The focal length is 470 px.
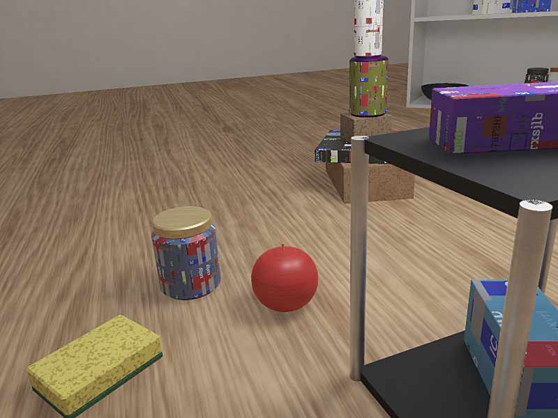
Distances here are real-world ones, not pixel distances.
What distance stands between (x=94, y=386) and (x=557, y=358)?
0.409 meters

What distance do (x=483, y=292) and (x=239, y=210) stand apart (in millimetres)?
538

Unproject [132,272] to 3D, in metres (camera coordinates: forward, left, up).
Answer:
(0.705, 0.218, -0.095)

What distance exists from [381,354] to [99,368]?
11.44 inches

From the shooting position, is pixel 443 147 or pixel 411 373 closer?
pixel 443 147

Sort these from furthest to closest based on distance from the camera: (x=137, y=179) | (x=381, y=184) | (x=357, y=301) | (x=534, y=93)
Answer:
(x=137, y=179) > (x=381, y=184) > (x=357, y=301) > (x=534, y=93)

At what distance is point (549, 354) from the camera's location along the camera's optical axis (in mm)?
370

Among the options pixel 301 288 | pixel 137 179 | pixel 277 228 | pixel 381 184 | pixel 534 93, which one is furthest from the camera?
pixel 137 179

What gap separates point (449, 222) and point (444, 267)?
0.162m

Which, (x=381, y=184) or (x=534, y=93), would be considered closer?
(x=534, y=93)

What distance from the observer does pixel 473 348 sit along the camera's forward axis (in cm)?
47.6

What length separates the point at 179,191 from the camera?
1031mm

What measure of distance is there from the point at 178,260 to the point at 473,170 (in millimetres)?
402

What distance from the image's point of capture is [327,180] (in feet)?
3.442

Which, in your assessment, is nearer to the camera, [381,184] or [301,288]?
[301,288]

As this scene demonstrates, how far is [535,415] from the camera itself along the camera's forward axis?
37.7 centimetres

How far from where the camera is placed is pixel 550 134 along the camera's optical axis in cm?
32.6

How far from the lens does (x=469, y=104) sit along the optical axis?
31.7 centimetres

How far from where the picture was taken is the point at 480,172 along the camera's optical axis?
0.292 meters

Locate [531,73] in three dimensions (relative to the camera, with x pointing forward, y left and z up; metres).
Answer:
(1.565, -0.837, 0.449)

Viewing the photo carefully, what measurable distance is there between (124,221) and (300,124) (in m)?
0.850

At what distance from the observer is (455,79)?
6.045ft

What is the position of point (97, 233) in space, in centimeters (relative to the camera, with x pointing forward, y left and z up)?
(84.6, 32.4, -4.3)
